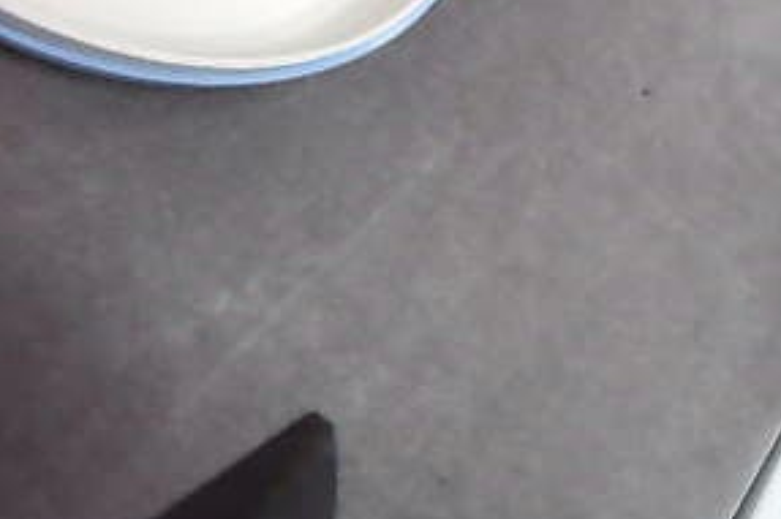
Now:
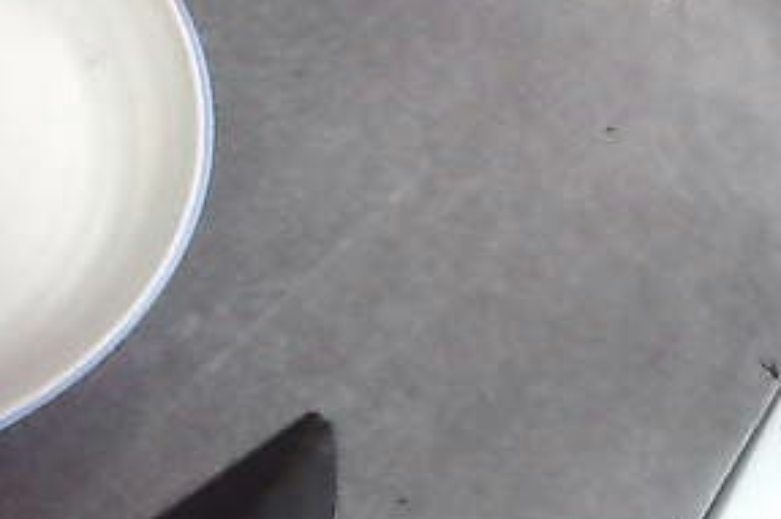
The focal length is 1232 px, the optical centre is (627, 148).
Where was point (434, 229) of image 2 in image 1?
[467, 199]
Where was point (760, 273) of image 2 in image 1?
out of view
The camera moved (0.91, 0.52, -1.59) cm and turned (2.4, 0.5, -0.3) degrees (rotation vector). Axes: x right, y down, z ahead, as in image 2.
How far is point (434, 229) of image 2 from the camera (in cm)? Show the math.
Match in image 1: (467, 199)
Lens distortion: small
With the camera's turn undone = (467, 199) rotated by (-2.4, -0.5, 0.3) degrees = (455, 250)
Disparity in x = 455 - 434 = 21 px
Pixels from centre = 455 - 627 = -172 px
Depth = (focal length * move right - pixels from centre * move ahead) / disparity = (1232 * 0.91 - (-172) * (-1.59)) / 21 = (1121.12 - 273.48) / 21 = 847.64 / 21 = 40.4 cm
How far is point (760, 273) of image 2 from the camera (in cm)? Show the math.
Match in image 1: out of view, so can't triangulate
Depth by eye: about 46.3 cm
